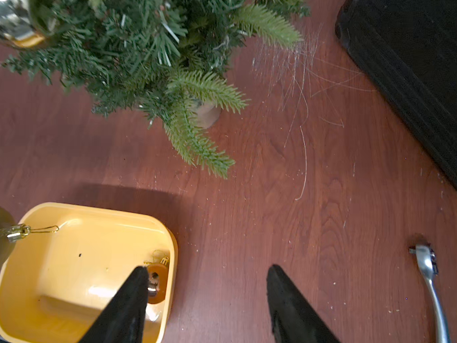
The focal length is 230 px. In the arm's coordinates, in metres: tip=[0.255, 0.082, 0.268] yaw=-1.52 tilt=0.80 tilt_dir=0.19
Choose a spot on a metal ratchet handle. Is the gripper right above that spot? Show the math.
Metal ratchet handle: at (431, 284)
Going straight down, the gripper lands at: (233, 246)
Error right in the picture ≈ 0.249 m
Error up in the picture ≈ -0.038 m
Picture right, in the arm's axes = (cos(yaw), sin(yaw)) = (cos(-1.52), sin(-1.52)) = (0.051, -0.999)
Picture up, in the arm's axes = (-sin(yaw), cos(yaw)) = (0.999, 0.051)
Move = error right × picture right + error up × picture up = 0.249 × (0.051, -0.999) + (-0.038) × (0.999, 0.051) = (-0.025, -0.251) m
Target = tip + move = (0.255, 0.082) + (-0.025, -0.251) = (0.230, -0.169) m
Length of the move = √((-0.025)² + (-0.251)²) = 0.252 m
Lined up (within 0.02 m)? 0.252 ≥ 0.02, so no
